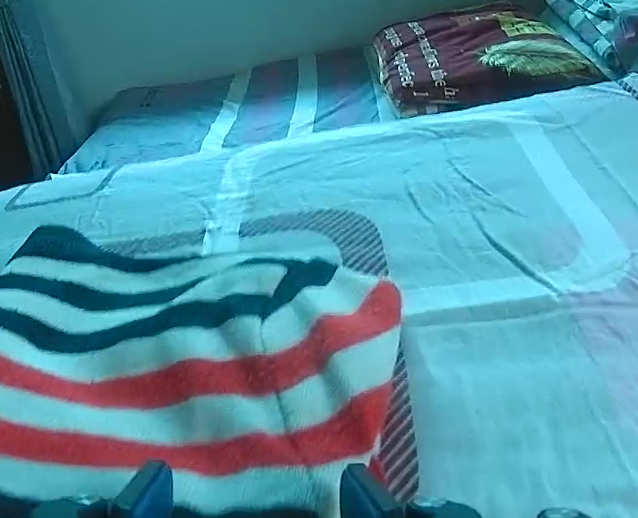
Estimate the distance between the camera and the surface at (294, 20). Round it.
Depth: 175cm.

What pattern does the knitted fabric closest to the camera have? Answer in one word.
Striped

Give the depth of the point near (485, 54) relative to the camera. Round it.
Around 123cm.

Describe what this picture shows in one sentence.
A knitted fabric item with red, white and dark bands lies on a bed with a pale patterned sheet, with a dark red pillow with writing on it further back and gripper tips at the bottom edge.

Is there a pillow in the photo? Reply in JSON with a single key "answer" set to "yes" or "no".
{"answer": "yes"}

